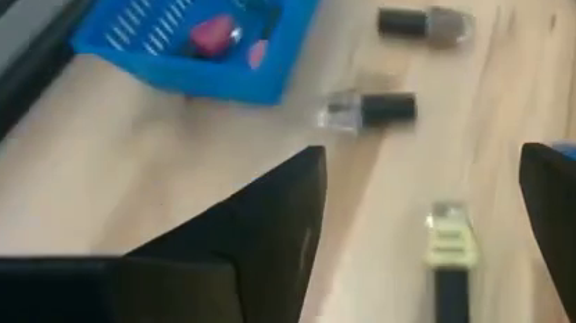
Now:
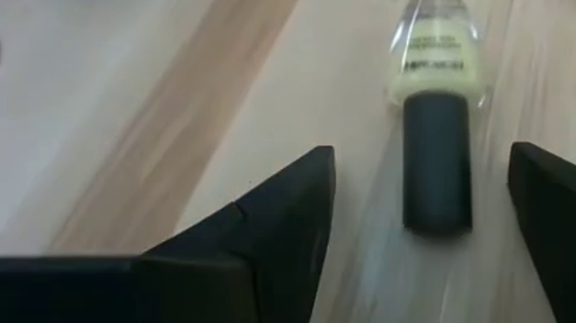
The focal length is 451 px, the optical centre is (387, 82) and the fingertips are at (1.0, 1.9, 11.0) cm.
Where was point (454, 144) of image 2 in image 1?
[461, 305]
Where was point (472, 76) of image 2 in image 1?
[469, 256]
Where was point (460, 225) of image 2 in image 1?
out of view
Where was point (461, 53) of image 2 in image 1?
[463, 242]
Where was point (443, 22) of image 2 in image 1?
[455, 219]
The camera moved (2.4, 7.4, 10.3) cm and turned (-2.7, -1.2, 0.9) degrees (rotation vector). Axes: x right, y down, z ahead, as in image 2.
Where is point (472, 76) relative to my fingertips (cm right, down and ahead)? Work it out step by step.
Same point in image 1: (469, 256)
Lens distortion: small
With the camera's turn undone = (469, 256) rotated by (2.7, 1.2, -0.9) degrees = (480, 231)
Shift in y = 231 − 76 = 155 px
Pixels from centre = 231 − 82 = 149 px
Depth = (focal length × move down − pixels from centre × move ahead) / shift = (451 × 7.4 − 149 × 10.3) / 155 = (3337.4 − 1534.7) / 155 = 1802.7 / 155 = 11.6 cm
Right of the camera = (x − centre x) × depth / focal length = (472 − 387) × 11.6 / 451 = 2.2 cm
Down from the camera = (y − centre y) × depth / focal length = (76 − 82) × 11.6 / 451 = -0.2 cm
From the fingertips = (right, down, depth) − fingertips = (2.2, -0.2, 11.6) − (1.0, 1.9, 11.0) = (1.2, -2.1, 0.6) cm
Between the fingers? maybe
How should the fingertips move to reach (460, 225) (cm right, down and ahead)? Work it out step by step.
Same point in image 1: out of view, so can't triangulate
Depth ≈ 10.1 cm
Right of the camera = (x − centre x) × depth / focal length = (460 − 387) × 10.1 / 451 = 1.6 cm
Down from the camera = (y − centre y) × depth / focal length = (225 − 82) × 10.1 / 451 = 3.2 cm
From the fingertips = (right, down, depth) − fingertips = (1.6, 3.2, 10.1) − (1.0, 1.9, 11.0) = (0.6, 1.3, -0.9) cm
Between the fingers? yes
